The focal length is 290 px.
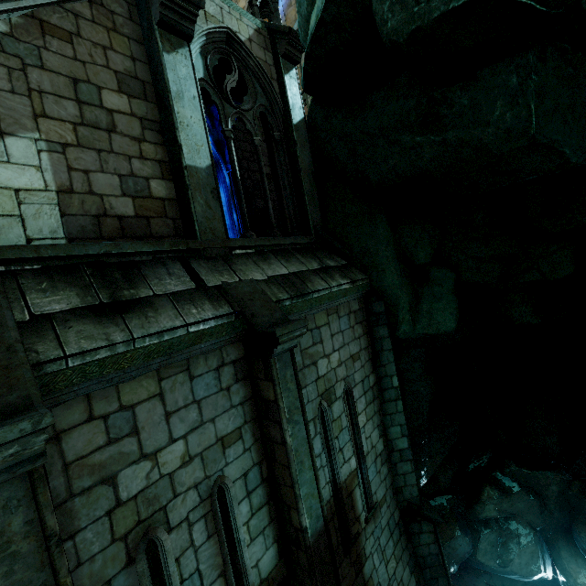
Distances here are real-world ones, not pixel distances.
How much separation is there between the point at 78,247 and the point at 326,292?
4.20m

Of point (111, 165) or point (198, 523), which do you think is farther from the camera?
point (111, 165)

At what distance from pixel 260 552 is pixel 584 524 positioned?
1541 centimetres

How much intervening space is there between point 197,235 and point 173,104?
2174mm

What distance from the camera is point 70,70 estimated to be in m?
4.18

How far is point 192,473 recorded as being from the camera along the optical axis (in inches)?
150

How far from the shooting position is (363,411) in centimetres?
702

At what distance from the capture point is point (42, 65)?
12.9 ft

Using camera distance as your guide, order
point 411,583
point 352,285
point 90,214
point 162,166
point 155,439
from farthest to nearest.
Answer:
point 411,583 > point 352,285 > point 162,166 > point 90,214 > point 155,439

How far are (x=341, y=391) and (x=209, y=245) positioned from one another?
4117mm

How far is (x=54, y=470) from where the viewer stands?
9.30 ft

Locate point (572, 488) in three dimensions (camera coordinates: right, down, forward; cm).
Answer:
(1180, 825, 1236)

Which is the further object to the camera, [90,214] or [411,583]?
[411,583]

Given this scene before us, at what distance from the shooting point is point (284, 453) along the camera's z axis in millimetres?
4359

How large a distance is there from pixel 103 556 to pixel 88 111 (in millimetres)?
5633

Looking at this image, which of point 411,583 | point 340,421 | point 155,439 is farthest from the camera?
point 411,583

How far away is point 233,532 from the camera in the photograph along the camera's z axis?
4203 mm

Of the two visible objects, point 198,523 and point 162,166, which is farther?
point 162,166

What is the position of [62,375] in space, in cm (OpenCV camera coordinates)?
(-220, 79, 279)

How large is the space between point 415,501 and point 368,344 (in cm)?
439

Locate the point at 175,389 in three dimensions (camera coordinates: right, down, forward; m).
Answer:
(-1.52, 1.24, 3.78)

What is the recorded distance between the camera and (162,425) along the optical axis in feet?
11.8

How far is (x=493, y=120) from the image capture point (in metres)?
3.69
